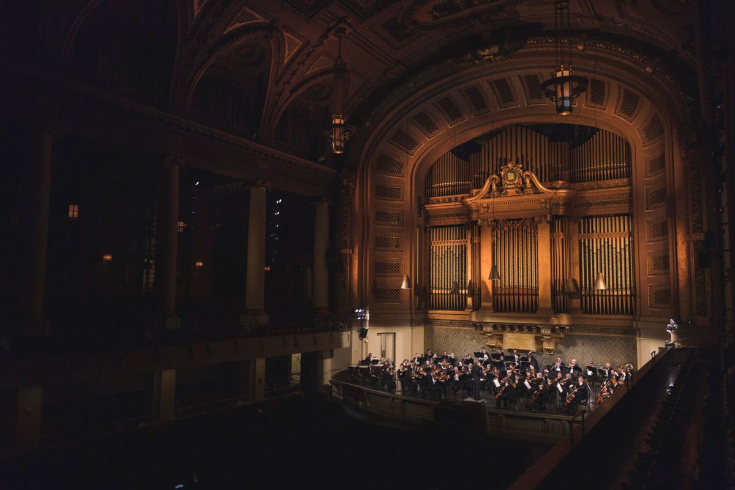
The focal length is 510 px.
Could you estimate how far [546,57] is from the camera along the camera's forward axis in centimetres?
1581

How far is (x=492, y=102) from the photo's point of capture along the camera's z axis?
1850 centimetres

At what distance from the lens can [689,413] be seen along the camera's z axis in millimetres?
5715

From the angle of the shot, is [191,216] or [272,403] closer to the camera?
[272,403]

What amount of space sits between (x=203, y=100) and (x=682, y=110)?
13.8 m

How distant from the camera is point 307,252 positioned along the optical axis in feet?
69.9

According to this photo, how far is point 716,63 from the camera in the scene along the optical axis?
229 inches

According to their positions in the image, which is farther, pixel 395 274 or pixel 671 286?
pixel 395 274

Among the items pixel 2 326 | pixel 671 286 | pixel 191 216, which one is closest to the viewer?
pixel 2 326

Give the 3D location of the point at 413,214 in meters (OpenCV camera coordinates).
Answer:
(1.86, -1.24, 20.48)

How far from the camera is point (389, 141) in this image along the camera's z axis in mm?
19656

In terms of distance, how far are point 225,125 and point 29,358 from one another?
349 inches

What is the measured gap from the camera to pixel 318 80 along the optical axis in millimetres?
16938

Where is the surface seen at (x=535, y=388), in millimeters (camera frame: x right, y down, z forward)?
(4194, 3580, 12750)

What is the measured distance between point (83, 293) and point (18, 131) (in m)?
5.05

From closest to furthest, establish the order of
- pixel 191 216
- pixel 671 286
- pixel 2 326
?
pixel 2 326, pixel 671 286, pixel 191 216

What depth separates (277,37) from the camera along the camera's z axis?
14.8 m

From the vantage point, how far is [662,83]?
14.3m

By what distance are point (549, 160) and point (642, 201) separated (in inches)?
146

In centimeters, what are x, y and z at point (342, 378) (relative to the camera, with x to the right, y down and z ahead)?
(-79, 426, 1622)

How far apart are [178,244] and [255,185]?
410 centimetres

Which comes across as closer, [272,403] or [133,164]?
[272,403]

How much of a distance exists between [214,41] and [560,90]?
9291mm
